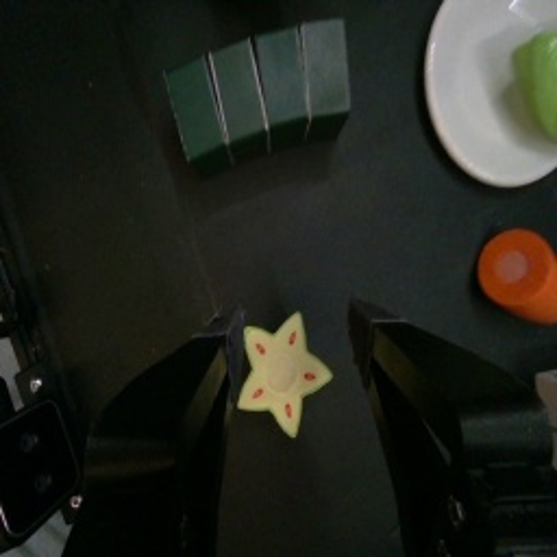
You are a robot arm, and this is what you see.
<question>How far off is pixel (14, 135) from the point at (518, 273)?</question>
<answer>316 millimeters</answer>
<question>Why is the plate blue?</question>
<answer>The plate isn't blue; it's white.</answer>
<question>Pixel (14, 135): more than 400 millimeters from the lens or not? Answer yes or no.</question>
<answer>No</answer>
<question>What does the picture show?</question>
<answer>A gripper's jaws sit around a yellow star-shaped slice on a dark surface, with a row of dark green blocks, an orange cylindrical object and a white plate holding something green nearby.</answer>
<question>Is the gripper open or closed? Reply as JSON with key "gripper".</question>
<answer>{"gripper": "open"}</answer>
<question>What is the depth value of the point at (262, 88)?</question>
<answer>175 millimeters</answer>
